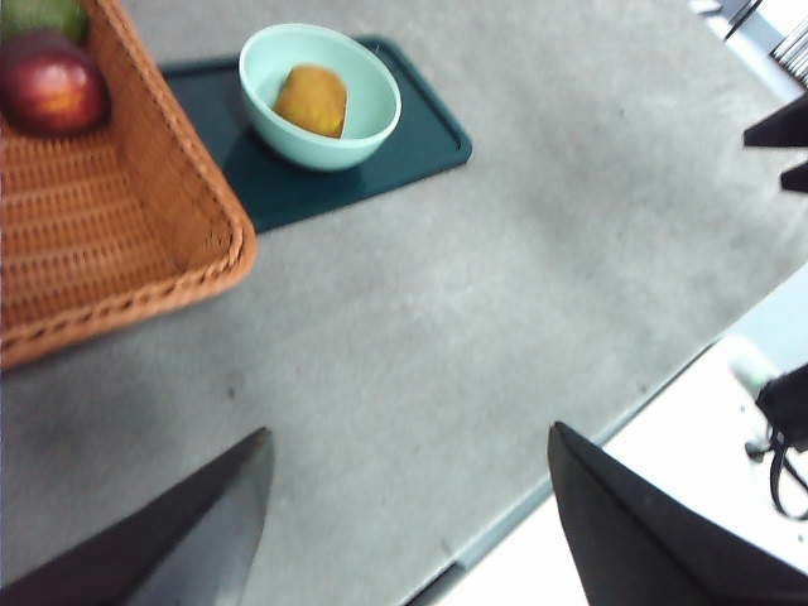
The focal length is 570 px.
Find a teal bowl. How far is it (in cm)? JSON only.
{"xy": [273, 49], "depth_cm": 44.9}
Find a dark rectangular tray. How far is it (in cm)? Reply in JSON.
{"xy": [279, 192], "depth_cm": 43.4}
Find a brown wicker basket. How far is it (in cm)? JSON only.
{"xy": [124, 226], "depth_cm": 36.6}
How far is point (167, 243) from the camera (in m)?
0.366
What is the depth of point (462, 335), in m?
0.430
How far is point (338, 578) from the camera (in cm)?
31.8
